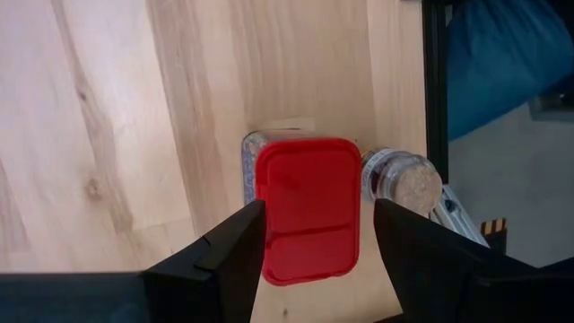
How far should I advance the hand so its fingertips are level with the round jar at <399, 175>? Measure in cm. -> Approximately 5.4 cm
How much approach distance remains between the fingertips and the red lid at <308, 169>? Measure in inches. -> Approximately 0.6 in
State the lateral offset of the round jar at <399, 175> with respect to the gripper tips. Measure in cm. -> Right 5.1 cm
